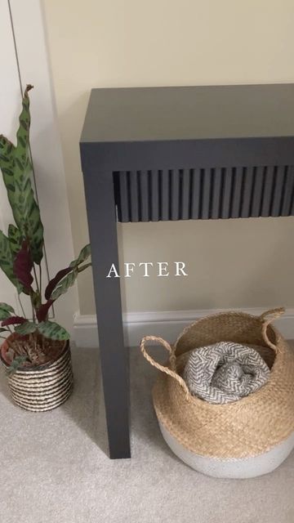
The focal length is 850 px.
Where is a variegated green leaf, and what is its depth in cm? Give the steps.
Location: (52, 331)
Opposite edges: (37, 325), (69, 337)
Apparent size = sqrt((69 - 37)**2 + (337 - 325)**2) = 34 px
Real size ~ 8.2 cm
Depth = focal length * real size / apparent size = 850 * 8.2 / 34 = 205.0 cm
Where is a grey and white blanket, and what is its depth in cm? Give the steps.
Location: (224, 372)
Opposite edges: (183, 375), (269, 368)
Apparent size = sqrt((269 - 183)**2 + (375 - 368)**2) = 86 px
Real size ~ 22.0 cm
Depth = focal length * real size / apparent size = 850 * 22.0 / 86 = 217.4 cm
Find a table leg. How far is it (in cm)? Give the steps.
Location: (108, 310)
Opposite edges: (98, 172), (120, 457)
Apparent size = sqrt((120 - 98)**2 + (457 - 172)**2) = 286 px
Real size ~ 65.1 cm
Depth = focal length * real size / apparent size = 850 * 65.1 / 286 = 193.5 cm
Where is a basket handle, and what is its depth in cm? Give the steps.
Location: (162, 367)
Opposite edges: (145, 336), (189, 395)
Apparent size = sqrt((189 - 145)**2 + (395 - 336)**2) = 74 px
Real size ~ 17.4 cm
Depth = focal length * real size / apparent size = 850 * 17.4 / 74 = 199.9 cm
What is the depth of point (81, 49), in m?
2.096
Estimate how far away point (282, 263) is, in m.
2.427
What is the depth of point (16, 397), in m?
2.315
